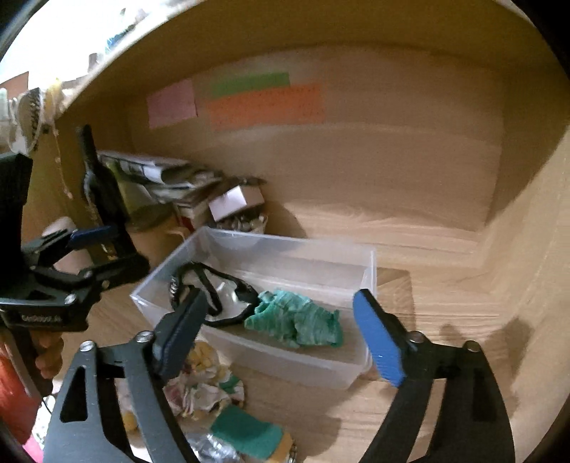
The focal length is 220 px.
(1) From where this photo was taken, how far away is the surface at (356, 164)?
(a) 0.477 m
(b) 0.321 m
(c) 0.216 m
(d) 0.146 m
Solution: b
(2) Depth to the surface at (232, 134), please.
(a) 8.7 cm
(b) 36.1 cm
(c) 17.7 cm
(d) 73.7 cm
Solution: b
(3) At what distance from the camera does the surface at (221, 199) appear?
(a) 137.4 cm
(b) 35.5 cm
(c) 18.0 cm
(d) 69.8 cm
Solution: b
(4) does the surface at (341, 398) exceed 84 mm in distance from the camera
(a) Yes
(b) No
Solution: a
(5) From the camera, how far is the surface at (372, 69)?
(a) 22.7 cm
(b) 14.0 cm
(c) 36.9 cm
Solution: a
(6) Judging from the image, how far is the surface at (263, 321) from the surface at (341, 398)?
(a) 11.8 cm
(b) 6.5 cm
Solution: a
